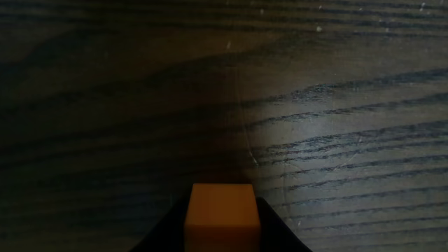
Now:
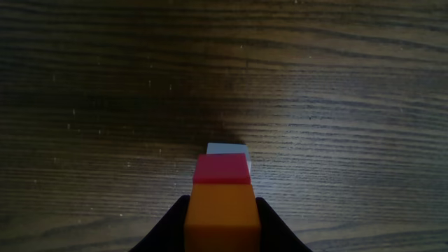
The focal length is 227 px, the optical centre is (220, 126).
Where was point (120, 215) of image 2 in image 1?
[317, 29]
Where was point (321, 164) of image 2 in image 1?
out of view
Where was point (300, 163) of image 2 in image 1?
out of view
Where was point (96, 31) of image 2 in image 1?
out of view
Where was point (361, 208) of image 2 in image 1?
out of view
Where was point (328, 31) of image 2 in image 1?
out of view
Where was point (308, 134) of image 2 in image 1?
out of view
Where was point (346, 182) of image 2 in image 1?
out of view
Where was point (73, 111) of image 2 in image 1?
out of view
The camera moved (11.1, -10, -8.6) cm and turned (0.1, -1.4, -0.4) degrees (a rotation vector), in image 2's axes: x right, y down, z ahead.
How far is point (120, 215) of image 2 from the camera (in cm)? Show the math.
Match in image 1: (317, 29)
Lens distortion: small
Without the rotation = (317, 29) rotated by (-0.1, 1.4, 0.4) degrees = (324, 29)
Parallax in x = 324 - 120 = 204 px
Pixels from centre = 324 - 220 = 104 px
Depth = (focal length * move right - pixels from centre * move ahead) / parallax = (227 * 11.1 - 104 * (-8.6)) / 204 = (2519.7 - (-894.4)) / 204 = 3414.1 / 204 = 16.7 cm
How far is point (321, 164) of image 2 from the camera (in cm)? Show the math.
Match in image 1: out of view, so can't triangulate
Depth ≈ 15.4 cm
